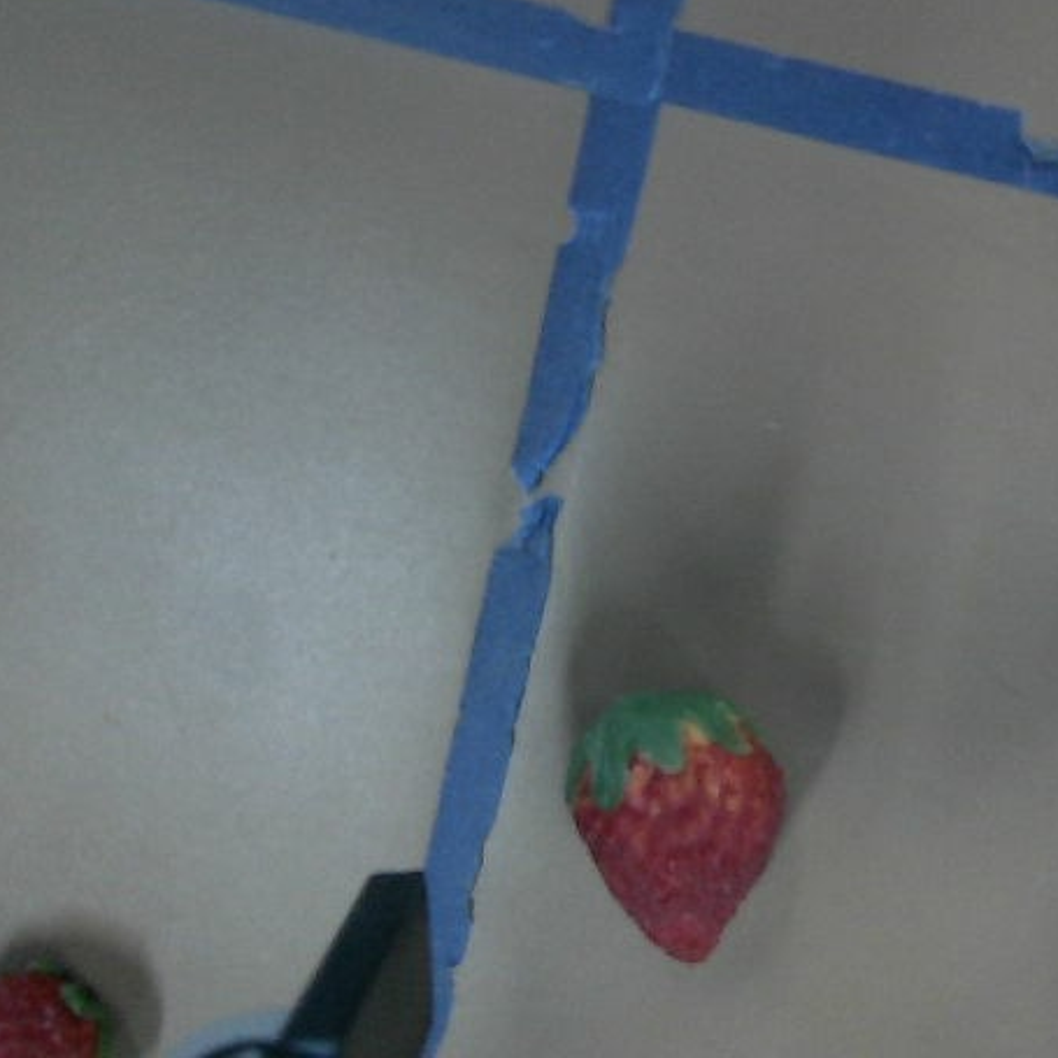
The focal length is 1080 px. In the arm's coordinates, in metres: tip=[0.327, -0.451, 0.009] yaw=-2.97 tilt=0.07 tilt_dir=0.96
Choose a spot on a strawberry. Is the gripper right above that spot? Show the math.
Strawberry: pixel (673, 780)
Spot straight below the gripper: (746, 892)
Gap right in the picture ≈ -0.010 m
Gap up in the picture ≈ 0.022 m
Picture right, in the arm's axes = (cos(yaw), sin(yaw)) = (cos(-2.97), sin(-2.97)) = (-0.985, -0.171)
Picture up, in the arm's axes = (-sin(yaw), cos(yaw)) = (0.171, -0.985)
Move = gap right × picture right + gap up × picture up = -0.010 × (-0.985, -0.171) + 0.022 × (0.171, -0.985) = (0.014, -0.020) m
New position = tip + move = (0.327, -0.451) + (0.014, -0.020) = (0.341, -0.471) m
Distance to move = √(0.014² + (-0.020)²) = 0.024 m
Lined up (within 0.02 m)? 0.024 ≥ 0.02, so no
